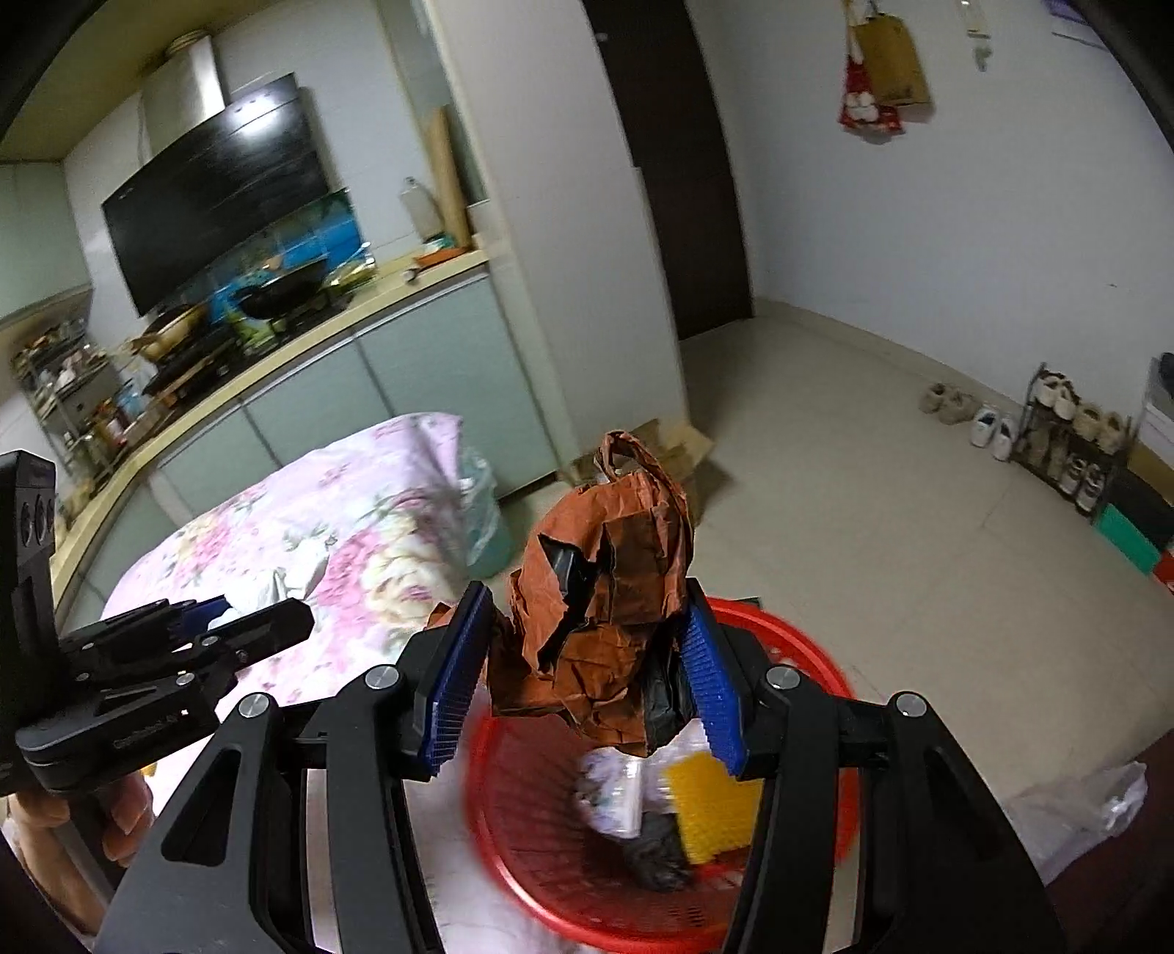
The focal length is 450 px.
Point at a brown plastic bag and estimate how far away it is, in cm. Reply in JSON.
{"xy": [629, 525], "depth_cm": 10.1}
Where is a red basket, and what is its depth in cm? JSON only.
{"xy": [519, 789], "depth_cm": 21.9}
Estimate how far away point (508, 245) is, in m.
0.822
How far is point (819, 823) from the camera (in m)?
0.043
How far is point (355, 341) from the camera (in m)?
1.000
